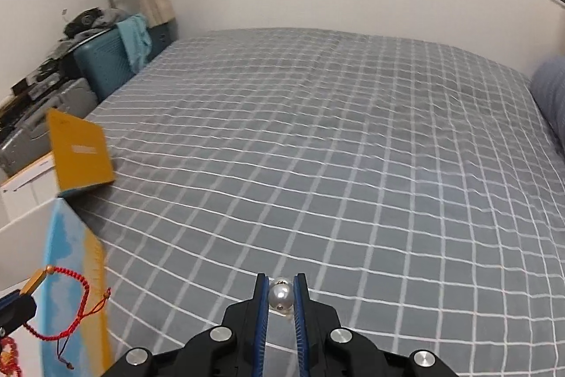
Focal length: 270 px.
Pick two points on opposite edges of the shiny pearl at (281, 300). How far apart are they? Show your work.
Actual size ≈ 1.8 cm
Edge pixels: (281, 277), (281, 315)
Size in the image = 315 - 277 = 38 px
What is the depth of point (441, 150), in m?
0.446
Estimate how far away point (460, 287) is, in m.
0.270
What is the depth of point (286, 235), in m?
0.347
